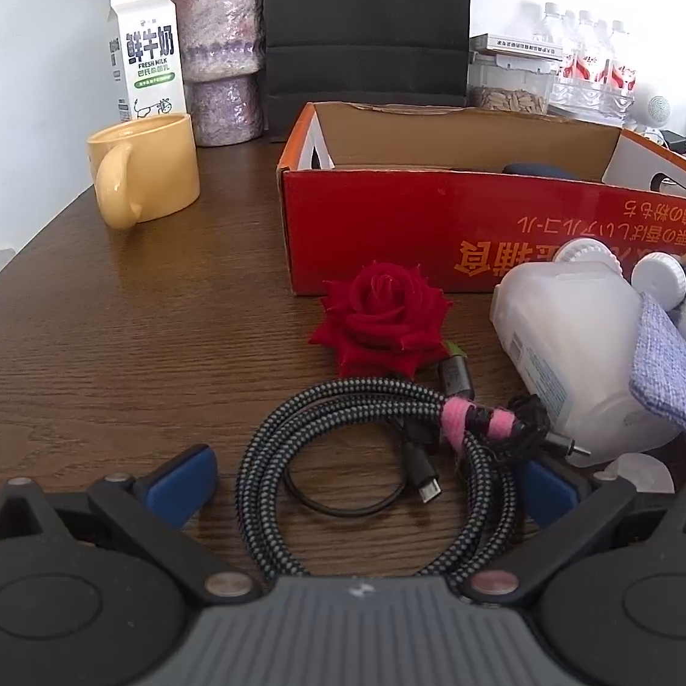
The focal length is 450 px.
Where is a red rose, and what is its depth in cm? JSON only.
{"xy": [384, 317], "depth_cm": 17.5}
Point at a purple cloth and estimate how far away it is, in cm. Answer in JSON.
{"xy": [671, 383], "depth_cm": 10.9}
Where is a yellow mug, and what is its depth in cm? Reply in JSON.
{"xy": [141, 161], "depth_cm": 30.5}
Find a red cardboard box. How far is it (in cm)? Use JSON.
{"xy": [401, 186], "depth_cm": 20.1}
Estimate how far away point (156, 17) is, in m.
0.382
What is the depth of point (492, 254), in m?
0.228
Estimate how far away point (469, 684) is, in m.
0.040
